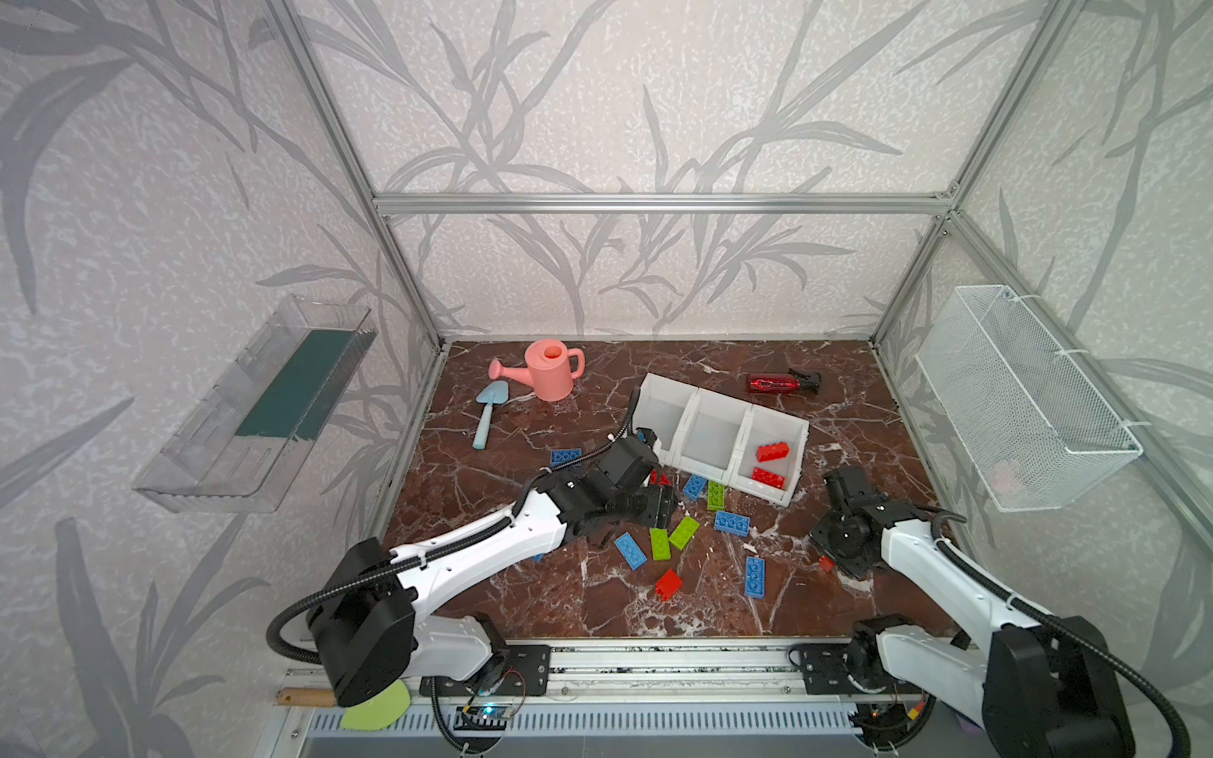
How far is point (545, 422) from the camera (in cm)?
106.4
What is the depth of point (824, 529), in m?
0.795
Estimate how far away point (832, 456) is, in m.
1.013
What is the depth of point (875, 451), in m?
1.022
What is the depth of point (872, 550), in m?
0.623
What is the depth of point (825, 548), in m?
0.780
